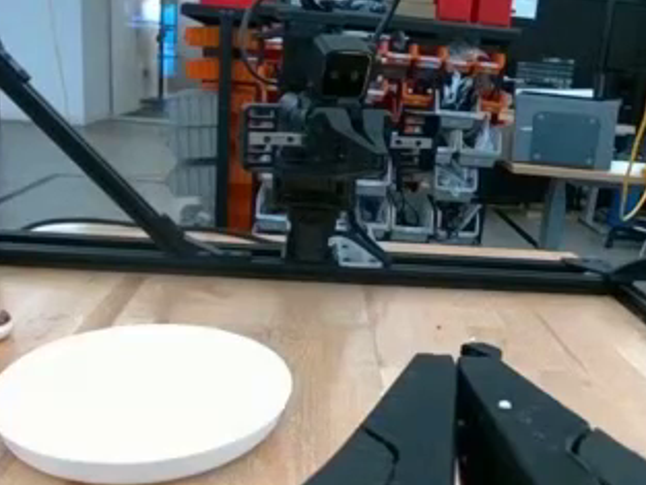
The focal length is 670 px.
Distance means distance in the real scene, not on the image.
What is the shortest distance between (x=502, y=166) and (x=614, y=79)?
1.729 m

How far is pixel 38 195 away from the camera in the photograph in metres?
3.562

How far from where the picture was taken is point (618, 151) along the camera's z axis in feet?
7.998

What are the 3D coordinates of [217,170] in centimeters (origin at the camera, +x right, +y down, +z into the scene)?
(-36.9, -25.8, 245.2)

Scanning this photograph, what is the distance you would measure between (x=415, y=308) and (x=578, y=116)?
1719 millimetres

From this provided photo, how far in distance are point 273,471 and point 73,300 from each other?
0.331 meters

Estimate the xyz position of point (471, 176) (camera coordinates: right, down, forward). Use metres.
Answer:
(0.501, -0.220, 2.205)

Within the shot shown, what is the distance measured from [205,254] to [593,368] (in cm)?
41.6

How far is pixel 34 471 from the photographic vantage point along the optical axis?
0.398 m

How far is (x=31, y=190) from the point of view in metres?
3.600

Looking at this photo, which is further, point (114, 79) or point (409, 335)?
point (114, 79)

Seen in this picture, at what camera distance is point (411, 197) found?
91.26 inches

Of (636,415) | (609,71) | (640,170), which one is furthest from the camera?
(609,71)

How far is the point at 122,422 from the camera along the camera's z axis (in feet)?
1.427

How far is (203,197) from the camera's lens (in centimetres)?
258.0

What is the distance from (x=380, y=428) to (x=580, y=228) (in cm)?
385.6

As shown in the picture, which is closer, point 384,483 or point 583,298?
point 384,483

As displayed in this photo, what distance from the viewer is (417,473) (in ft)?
0.205

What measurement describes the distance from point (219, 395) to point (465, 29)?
1.888m

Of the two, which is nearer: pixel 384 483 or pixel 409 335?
pixel 384 483

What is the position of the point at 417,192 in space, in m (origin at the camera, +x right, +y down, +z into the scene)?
(0.334, -0.171, 2.299)

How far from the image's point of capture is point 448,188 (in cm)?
219.4

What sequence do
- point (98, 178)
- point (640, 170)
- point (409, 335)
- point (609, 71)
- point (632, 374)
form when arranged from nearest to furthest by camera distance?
point (632, 374), point (409, 335), point (98, 178), point (640, 170), point (609, 71)
